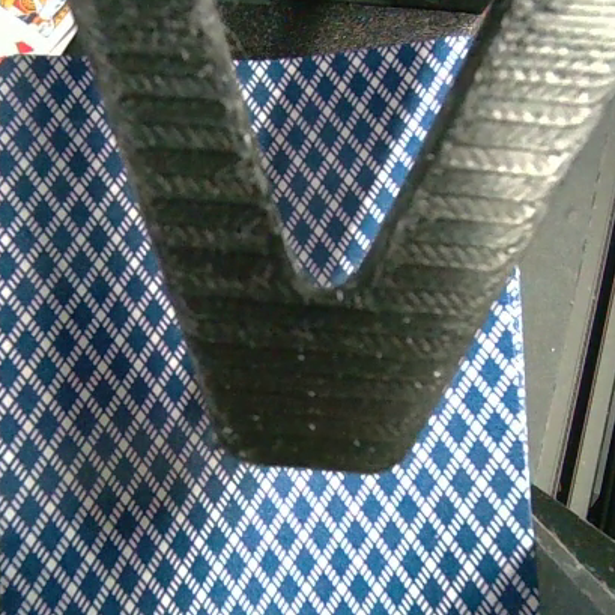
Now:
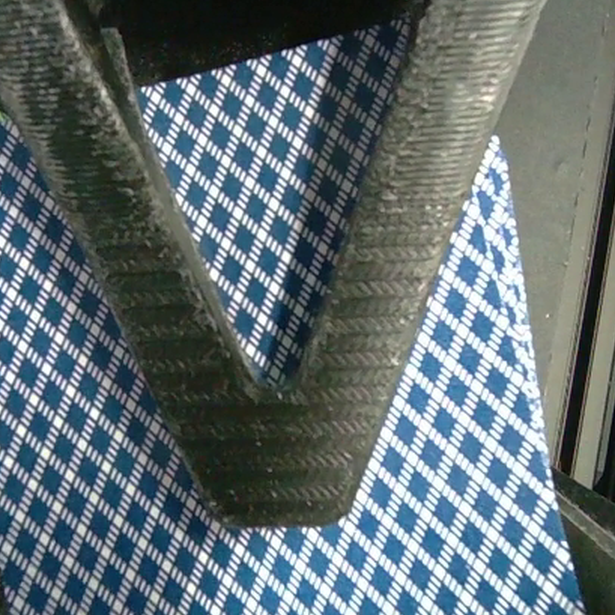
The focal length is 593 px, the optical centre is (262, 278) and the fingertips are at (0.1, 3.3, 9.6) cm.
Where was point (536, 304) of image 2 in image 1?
[542, 339]
